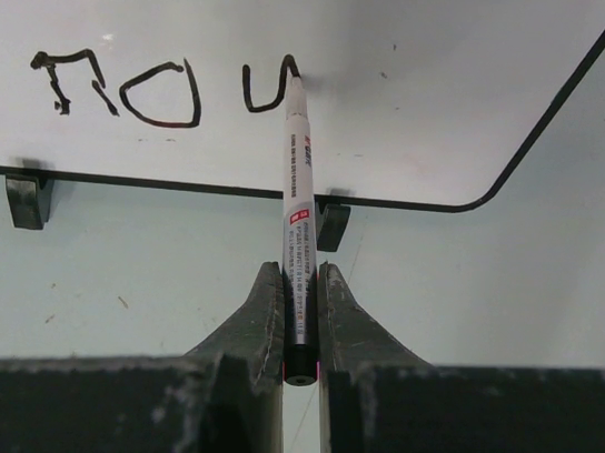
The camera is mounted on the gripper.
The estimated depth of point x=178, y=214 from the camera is 26.6 cm.
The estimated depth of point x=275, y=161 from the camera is 23.6 cm.
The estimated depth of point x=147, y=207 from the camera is 26.2 cm.
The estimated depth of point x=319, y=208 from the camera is 26.6 cm.
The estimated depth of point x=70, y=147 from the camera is 21.9 cm.
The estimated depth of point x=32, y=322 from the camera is 24.9 cm.
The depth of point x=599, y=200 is 32.7 cm.
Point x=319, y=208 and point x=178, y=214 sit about 7.8 cm from each other.
